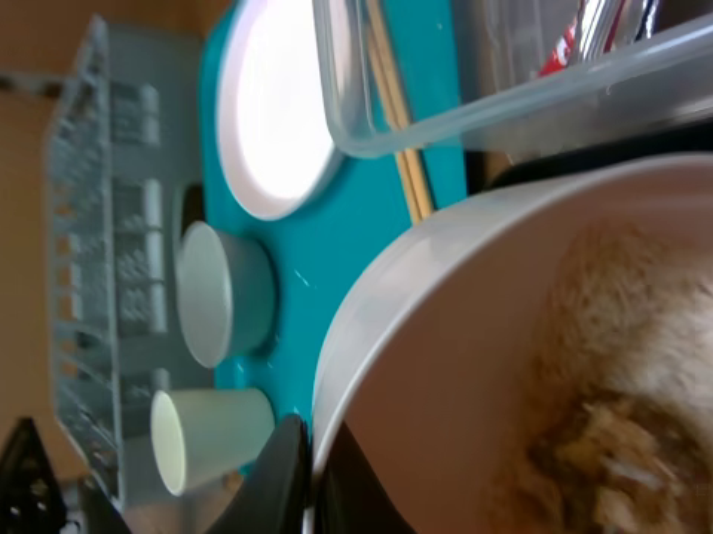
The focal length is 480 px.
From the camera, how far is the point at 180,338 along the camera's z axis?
0.467m

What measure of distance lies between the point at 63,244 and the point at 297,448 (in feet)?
2.928

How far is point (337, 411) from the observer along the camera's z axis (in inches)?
3.02

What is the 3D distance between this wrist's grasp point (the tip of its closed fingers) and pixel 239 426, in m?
0.304

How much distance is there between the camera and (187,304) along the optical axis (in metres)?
0.434

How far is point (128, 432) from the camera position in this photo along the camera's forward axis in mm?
433

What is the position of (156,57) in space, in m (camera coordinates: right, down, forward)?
(-0.201, -0.211, 0.464)

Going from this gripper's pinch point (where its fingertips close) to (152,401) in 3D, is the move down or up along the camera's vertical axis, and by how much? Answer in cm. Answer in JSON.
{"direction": "down", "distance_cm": 9.6}

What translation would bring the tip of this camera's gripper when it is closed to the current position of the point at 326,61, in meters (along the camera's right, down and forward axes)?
(-0.001, -0.105, 0.069)

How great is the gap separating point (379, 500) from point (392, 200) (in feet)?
0.773

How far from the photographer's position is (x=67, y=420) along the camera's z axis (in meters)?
0.710

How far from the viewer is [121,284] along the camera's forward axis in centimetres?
43.9

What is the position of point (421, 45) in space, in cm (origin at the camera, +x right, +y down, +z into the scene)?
(3.5, -12.2, 26.7)

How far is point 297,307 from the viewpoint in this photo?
1.203ft

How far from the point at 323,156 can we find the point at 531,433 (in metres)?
0.237

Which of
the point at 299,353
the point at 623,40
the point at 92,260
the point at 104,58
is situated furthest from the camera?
the point at 92,260

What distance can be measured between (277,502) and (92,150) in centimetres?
79.7

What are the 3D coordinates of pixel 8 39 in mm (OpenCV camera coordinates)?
(-542, -356, 695)

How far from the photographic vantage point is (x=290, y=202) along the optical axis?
0.358 meters

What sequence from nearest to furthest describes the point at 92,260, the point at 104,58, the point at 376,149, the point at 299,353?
the point at 376,149 → the point at 299,353 → the point at 104,58 → the point at 92,260

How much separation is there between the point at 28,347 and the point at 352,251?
0.888 meters

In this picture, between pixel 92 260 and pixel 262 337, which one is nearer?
pixel 262 337

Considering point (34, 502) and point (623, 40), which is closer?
point (623, 40)

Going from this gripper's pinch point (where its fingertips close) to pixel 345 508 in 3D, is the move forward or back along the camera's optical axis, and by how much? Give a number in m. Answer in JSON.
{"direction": "back", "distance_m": 0.034}

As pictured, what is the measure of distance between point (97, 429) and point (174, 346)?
28.2cm

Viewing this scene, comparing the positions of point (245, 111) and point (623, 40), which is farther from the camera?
point (245, 111)

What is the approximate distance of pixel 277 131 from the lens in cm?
38.1
